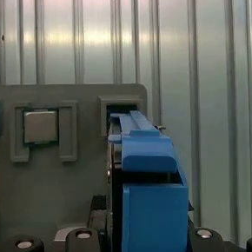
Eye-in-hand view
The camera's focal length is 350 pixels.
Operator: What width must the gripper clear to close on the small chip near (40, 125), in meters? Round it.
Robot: 0.03
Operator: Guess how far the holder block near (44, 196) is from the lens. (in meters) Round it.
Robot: 0.35
